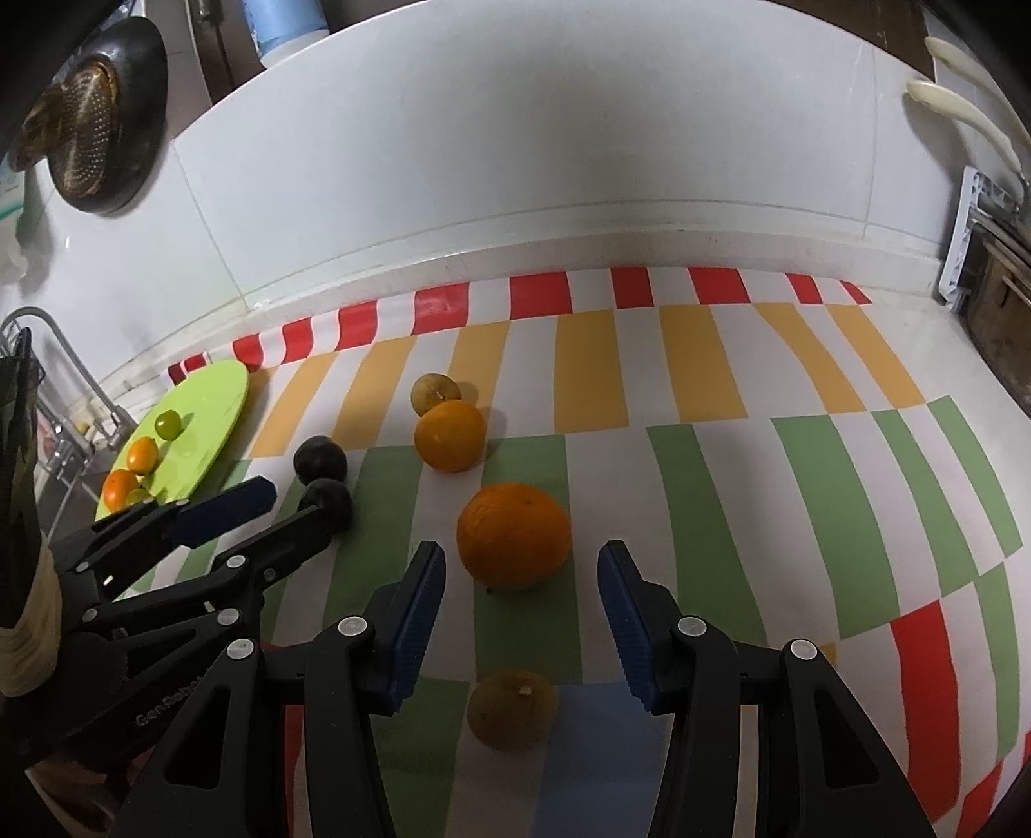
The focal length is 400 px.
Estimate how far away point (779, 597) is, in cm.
11.9
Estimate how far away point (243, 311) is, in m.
0.302
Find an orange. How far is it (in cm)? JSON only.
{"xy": [513, 534], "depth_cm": 12.4}
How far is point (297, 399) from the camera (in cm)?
25.6
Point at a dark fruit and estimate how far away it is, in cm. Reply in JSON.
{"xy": [320, 457], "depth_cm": 18.0}
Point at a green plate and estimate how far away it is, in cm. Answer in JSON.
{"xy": [209, 399], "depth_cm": 27.9}
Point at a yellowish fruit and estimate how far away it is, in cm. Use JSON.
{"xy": [510, 714], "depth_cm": 9.5}
